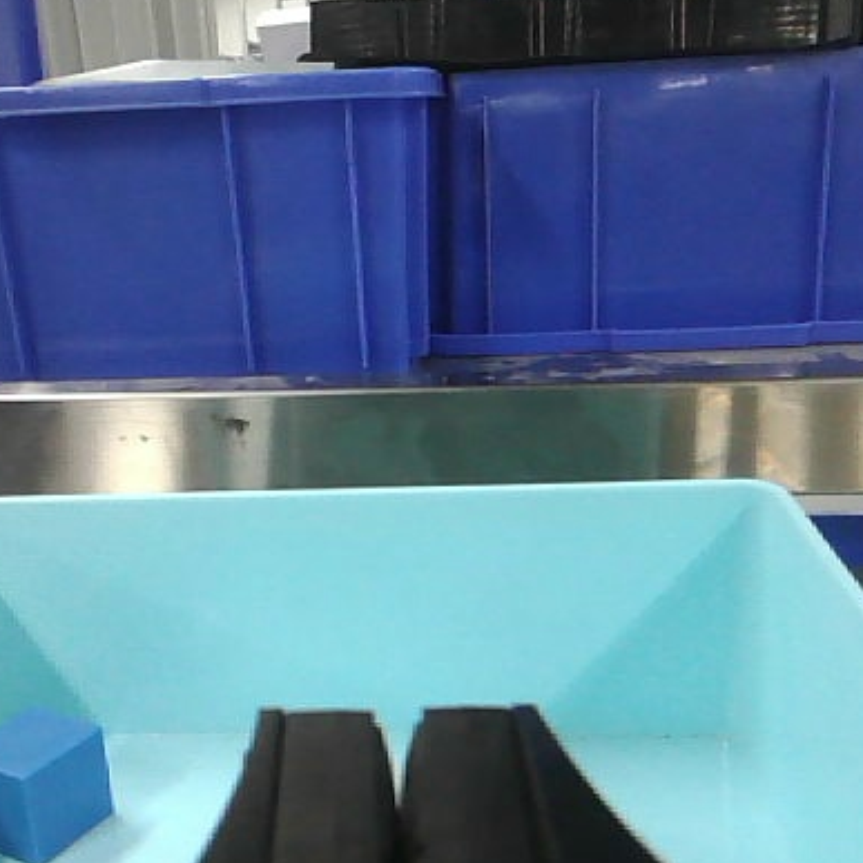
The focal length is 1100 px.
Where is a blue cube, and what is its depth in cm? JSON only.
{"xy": [30, 783], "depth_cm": 35.1}
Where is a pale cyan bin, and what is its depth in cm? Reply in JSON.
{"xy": [353, 505], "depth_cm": 40.3}
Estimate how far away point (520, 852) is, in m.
0.086
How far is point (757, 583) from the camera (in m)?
0.387
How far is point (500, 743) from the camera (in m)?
0.102
